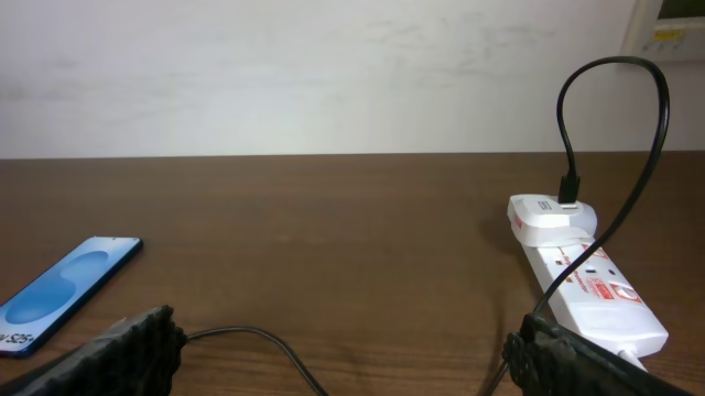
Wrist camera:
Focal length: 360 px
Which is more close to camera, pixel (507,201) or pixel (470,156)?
pixel (507,201)
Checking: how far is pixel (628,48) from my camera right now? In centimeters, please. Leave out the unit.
50.1
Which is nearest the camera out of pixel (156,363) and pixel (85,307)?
pixel (156,363)
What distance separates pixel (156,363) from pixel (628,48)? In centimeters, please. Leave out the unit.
65.6
